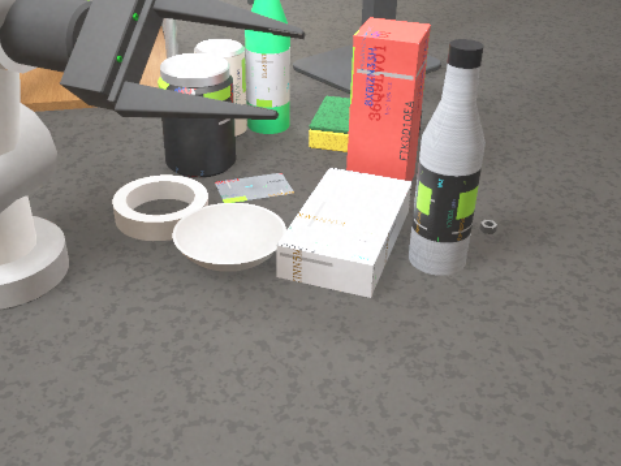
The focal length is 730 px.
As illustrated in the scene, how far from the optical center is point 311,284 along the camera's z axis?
0.72 m

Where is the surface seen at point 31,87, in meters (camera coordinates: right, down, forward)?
(-0.421, -0.219, 1.100)

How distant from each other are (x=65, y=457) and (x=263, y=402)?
15.3 cm

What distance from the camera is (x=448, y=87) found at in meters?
0.65

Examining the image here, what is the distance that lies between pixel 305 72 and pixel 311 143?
0.890 feet

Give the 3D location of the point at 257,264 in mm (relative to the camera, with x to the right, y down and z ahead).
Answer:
(-53, 32, 724)

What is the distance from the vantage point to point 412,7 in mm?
1564

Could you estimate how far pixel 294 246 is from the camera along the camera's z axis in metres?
0.71

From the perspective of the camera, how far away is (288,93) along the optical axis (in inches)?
39.38

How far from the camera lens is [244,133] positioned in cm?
101.2

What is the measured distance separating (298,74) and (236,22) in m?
0.70

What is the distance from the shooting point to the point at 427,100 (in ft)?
3.69

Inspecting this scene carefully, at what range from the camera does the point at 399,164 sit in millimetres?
840

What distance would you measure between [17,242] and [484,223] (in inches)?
19.19

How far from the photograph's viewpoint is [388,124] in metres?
0.82

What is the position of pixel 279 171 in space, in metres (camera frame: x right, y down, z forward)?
(-0.040, -0.078, 0.921)
